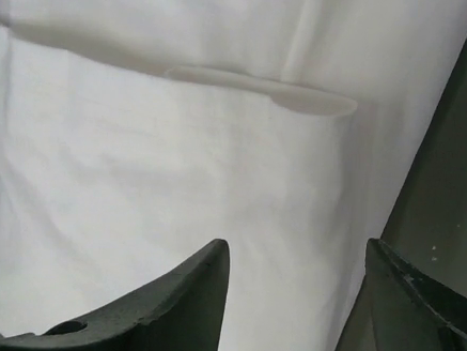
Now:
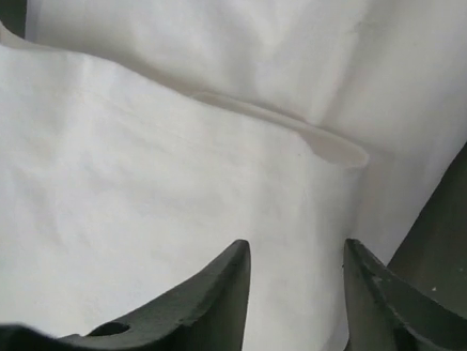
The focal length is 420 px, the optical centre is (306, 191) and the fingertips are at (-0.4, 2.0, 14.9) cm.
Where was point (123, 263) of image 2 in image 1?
[119, 249]
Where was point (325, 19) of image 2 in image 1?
out of view
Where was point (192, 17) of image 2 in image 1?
out of view
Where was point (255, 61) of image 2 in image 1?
[229, 27]
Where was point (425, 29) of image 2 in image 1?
out of view
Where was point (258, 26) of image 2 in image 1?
out of view
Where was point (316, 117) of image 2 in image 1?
[293, 74]
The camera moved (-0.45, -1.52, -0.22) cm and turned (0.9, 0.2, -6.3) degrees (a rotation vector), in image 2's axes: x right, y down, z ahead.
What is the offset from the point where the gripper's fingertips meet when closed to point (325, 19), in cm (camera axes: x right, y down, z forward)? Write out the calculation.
In image 1: out of view, so can't triangulate
Depth ≈ 17.6 cm
Right of the camera = (x - centre x) · depth / focal length = (325 - 306) · 17.6 / 420 = 0.8 cm
Down from the camera = (y - centre y) · depth / focal length = (19 - 191) · 17.6 / 420 = -7.2 cm
Offset = (right, down, depth) - fingertips = (0.8, -7.2, 17.6) - (-0.4, 2.0, 14.9) = (1.2, -9.2, 2.7) cm
Is that point where the fingertips would close? no
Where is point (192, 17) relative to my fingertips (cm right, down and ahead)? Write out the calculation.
In image 1: out of view, so can't triangulate
Depth ≈ 20.1 cm
Right of the camera = (x - centre x) · depth / focal length = (192 - 306) · 20.1 / 420 = -5.5 cm
Down from the camera = (y - centre y) · depth / focal length = (17 - 191) · 20.1 / 420 = -8.3 cm
Offset = (right, down, depth) - fingertips = (-5.5, -8.3, 20.1) - (-0.4, 2.0, 14.9) = (-5.1, -10.3, 5.2) cm
Is that point where the fingertips would close? no
